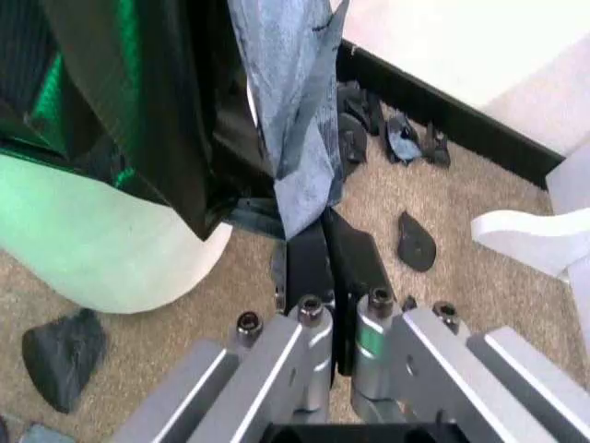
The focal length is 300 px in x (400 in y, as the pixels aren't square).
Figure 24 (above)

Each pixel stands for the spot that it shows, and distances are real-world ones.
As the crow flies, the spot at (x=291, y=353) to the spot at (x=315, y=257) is 4.1 centimetres.
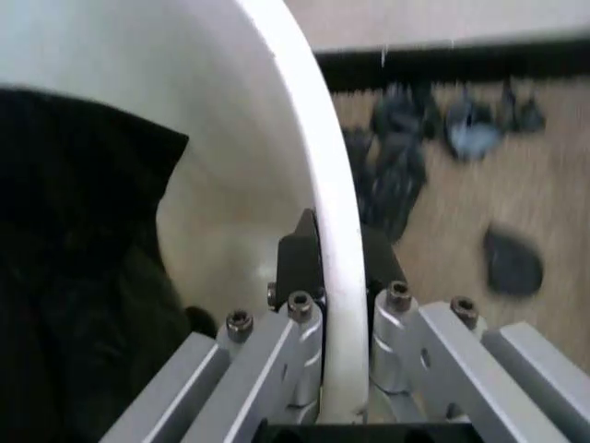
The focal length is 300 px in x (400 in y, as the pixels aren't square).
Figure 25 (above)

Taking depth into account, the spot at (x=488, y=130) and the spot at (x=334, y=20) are 21.0 centimetres apart.
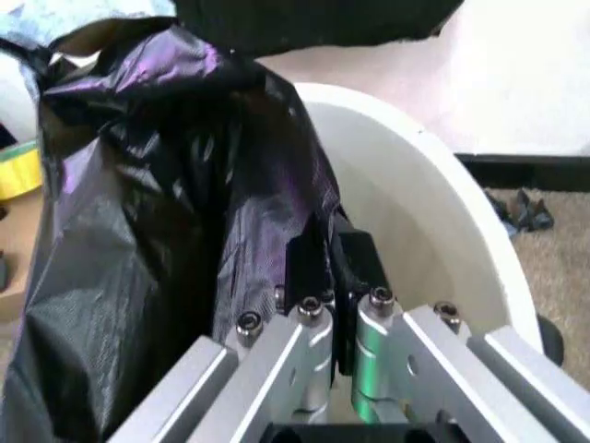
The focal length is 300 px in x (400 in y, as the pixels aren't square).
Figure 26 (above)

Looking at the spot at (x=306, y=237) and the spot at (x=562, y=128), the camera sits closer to the spot at (x=306, y=237).
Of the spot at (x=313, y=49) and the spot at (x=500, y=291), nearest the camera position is the spot at (x=500, y=291).
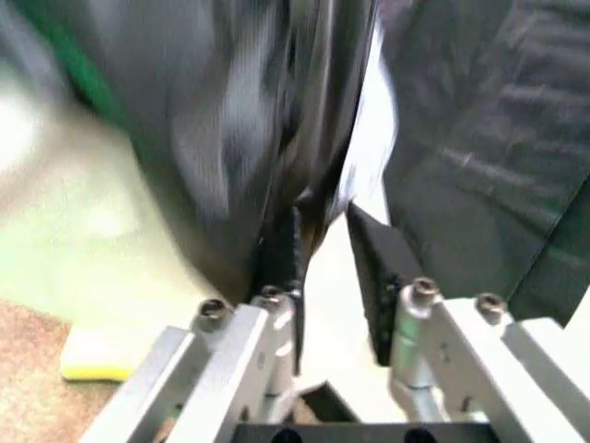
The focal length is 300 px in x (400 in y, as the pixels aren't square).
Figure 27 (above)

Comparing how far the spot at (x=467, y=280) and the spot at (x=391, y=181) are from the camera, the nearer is the spot at (x=467, y=280).
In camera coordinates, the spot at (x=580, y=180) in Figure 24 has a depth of 43.5 centimetres.
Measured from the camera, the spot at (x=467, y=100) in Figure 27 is 26.9 centimetres away.
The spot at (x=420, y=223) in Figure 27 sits 29.8 centimetres from the camera.
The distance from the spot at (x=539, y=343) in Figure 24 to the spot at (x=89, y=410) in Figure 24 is 51.2 centimetres.
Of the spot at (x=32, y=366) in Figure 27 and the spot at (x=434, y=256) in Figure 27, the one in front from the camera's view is the spot at (x=434, y=256) in Figure 27.
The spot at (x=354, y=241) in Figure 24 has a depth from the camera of 11.6 centimetres.
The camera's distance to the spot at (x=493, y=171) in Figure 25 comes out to 35.4 centimetres.
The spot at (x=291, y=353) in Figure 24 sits 7.2 centimetres from the camera.
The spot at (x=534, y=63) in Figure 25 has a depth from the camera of 35.9 centimetres.
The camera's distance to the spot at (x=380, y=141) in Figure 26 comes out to 21.0 centimetres.
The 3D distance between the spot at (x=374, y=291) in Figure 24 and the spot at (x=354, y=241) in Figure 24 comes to 2.8 centimetres.
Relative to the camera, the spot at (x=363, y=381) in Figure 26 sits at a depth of 9.3 centimetres.
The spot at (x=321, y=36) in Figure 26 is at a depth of 30.5 centimetres.
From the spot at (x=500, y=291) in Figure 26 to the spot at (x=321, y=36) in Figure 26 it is 23.6 centimetres.
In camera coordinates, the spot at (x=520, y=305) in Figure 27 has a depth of 25.1 centimetres.
